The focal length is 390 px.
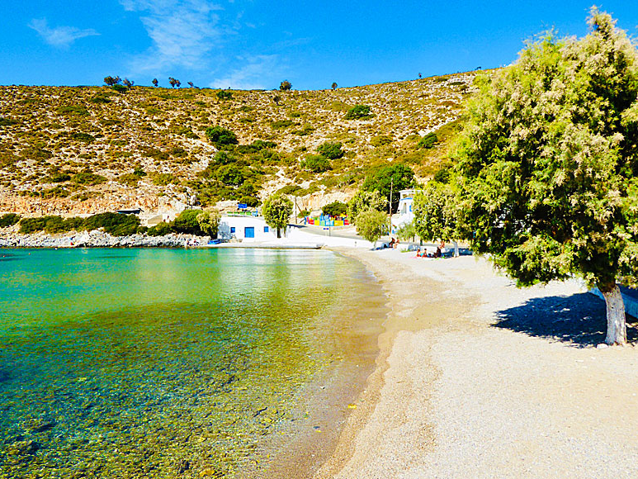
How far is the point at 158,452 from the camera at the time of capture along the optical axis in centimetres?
746

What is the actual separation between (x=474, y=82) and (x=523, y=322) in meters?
8.90

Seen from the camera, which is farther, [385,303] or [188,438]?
[385,303]

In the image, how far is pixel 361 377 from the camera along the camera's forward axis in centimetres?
1079

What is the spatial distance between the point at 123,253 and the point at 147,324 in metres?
50.7

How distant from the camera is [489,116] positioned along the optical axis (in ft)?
36.5

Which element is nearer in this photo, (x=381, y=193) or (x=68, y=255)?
(x=68, y=255)

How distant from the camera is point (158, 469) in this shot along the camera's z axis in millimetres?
6925

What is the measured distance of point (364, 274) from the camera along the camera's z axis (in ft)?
110

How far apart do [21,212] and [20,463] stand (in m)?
92.1

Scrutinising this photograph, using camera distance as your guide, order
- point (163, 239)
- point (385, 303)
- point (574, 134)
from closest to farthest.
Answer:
point (574, 134) → point (385, 303) → point (163, 239)

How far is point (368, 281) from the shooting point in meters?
29.5

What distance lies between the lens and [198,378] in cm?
1112

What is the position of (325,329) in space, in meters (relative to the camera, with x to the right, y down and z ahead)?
(0.28, 3.70, 16.11)

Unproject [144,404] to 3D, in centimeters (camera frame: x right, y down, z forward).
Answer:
(-426, 401, 959)

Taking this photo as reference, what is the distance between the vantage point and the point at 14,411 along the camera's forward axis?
375 inches

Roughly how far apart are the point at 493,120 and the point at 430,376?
732 cm

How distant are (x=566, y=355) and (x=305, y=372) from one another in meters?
7.24

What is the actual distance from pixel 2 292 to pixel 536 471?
35.4 metres

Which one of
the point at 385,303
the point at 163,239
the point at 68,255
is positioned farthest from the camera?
the point at 163,239

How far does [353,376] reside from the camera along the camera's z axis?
10907mm

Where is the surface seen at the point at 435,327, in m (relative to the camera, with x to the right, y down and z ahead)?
(4.53, 3.42, 15.11)
